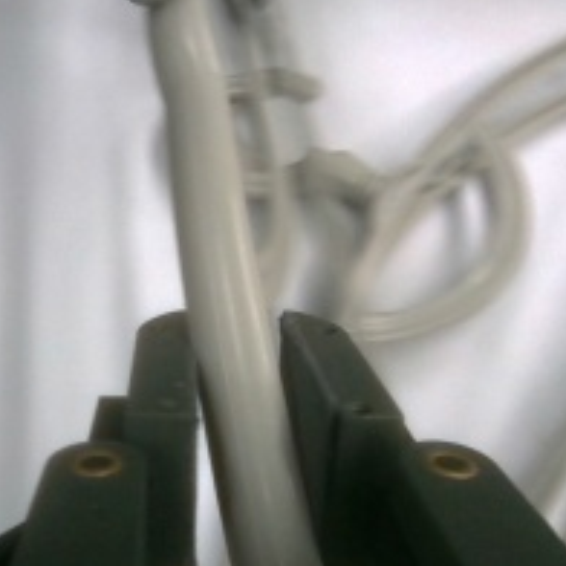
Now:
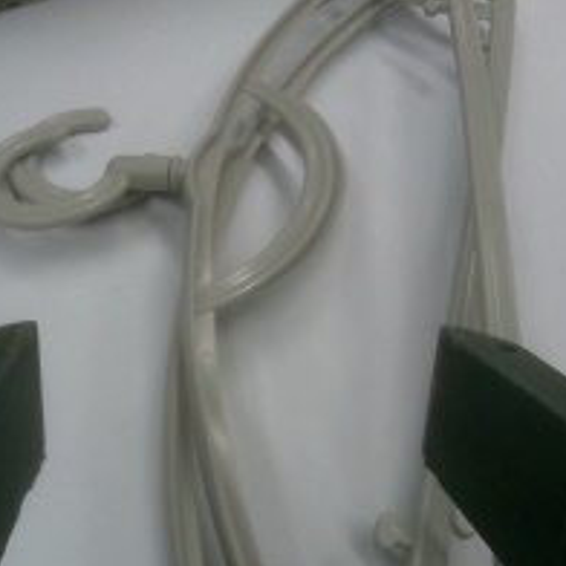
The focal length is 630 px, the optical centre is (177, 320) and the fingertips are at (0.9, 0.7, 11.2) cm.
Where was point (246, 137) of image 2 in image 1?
[447, 175]
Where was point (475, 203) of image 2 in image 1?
out of view
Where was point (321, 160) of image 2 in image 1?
[509, 231]
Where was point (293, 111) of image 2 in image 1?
[504, 164]
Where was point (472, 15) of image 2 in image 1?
out of view
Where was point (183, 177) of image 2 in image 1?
[373, 196]
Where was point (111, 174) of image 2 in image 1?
[304, 165]
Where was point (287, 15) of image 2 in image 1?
[544, 54]
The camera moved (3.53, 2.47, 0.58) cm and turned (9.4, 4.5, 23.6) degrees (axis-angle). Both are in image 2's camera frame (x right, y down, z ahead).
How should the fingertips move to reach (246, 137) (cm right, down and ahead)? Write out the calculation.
In image 1: (447, 175)
Lens distortion: small
With the camera's turn undone = (447, 175) rotated by (-9.4, -4.5, -23.6) degrees = (329, 201)
Disparity in x = 329 - 246 = 83 px
Pixels from centre = 329 - 177 = 152 px
Depth = (focal length * move right - pixels from centre * move ahead) / disparity = (630 * 3.53 - 152 * 0.58) / 83 = (2223.9 - 88.16) / 83 = 2135.74 / 83 = 25.7 cm
Right of the camera = (x - centre x) * depth / focal length = (246 - 177) * 25.7 / 630 = 2.8 cm
Down from the camera = (y - centre y) * depth / focal length = (137 - 320) * 25.7 / 630 = -7.5 cm
Offset = (right, down, depth) - fingertips = (2.8, -7.5, 25.7) - (0.9, 0.7, 11.2) = (1.9, -8.2, 14.5) cm
Between the fingers? no
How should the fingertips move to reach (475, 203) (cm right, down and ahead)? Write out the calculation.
In image 1: out of view, so can't triangulate
Depth ≈ 24.3 cm
Right of the camera = (x - centre x) * depth / focal length = (475 - 177) * 24.3 / 630 = 11.5 cm
Down from the camera = (y - centre y) * depth / focal length = (203 - 320) * 24.3 / 630 = -4.5 cm
Offset = (right, down, depth) - fingertips = (11.5, -4.5, 24.3) - (0.9, 0.7, 11.2) = (10.6, -5.2, 13.1) cm
Between the fingers? no
